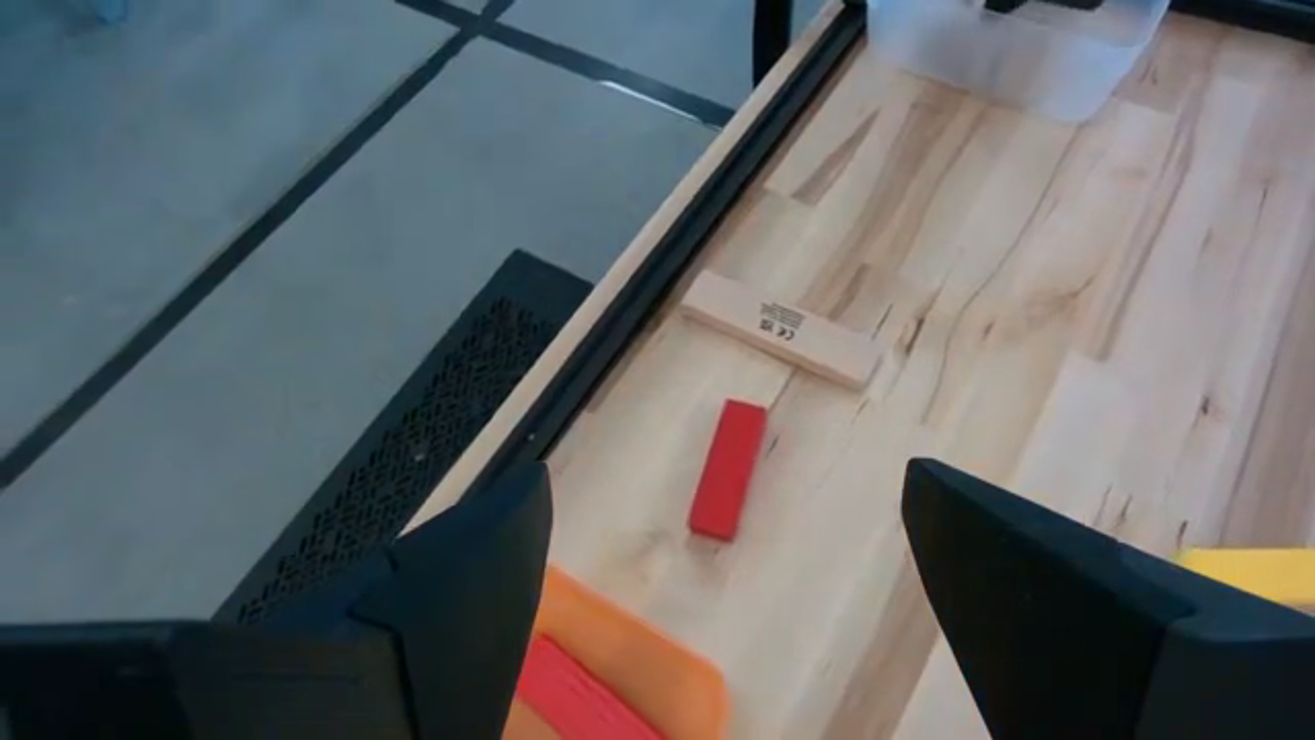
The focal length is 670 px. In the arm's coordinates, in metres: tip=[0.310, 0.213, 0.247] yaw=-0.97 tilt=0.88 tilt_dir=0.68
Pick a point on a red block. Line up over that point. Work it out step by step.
Red block: pixel (586, 695)
Where the gripper would land: (739, 674)
Offset right in the image: about -0.072 m
Offset up in the image: about -0.010 m
Image right, in the arm's axes = (cos(yaw), sin(yaw)) = (cos(-0.97), sin(-0.97)) = (0.565, -0.825)
Image up, in the arm's axes = (-sin(yaw), cos(yaw)) = (0.825, 0.565)
Move = offset right * image right + offset up * image up = -0.072 * (0.565, -0.825) + (-0.010) * (0.825, 0.565) = (-0.049, 0.054) m
Target = tip + move = (0.310, 0.213) + (-0.049, 0.054) = (0.261, 0.267) m
Length of the move = sqrt((-0.049)^2 + 0.054^2) = 0.073 m
Lined up before the move (within 0.02 m)? 0.073 >= 0.02, so no
